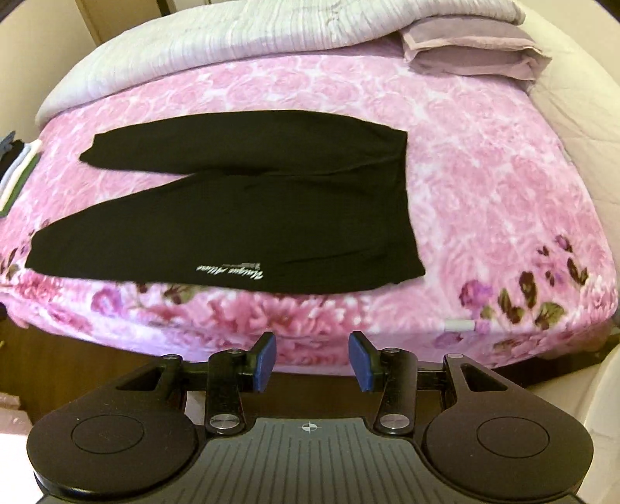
Which one is farther, camera-wise: the surface at (181, 147) or the surface at (484, 356)?
The surface at (181, 147)

Could you estimate how far the folded lilac cloth at (469, 50) is from the camera in metres?
Around 0.585 meters

Depth to the surface at (487, 54), please. I need it in metres.
Around 0.576 meters

Report the depth difference of the surface at (276, 55) with respect to the surface at (472, 142). I need it in metres.
Around 0.190 meters

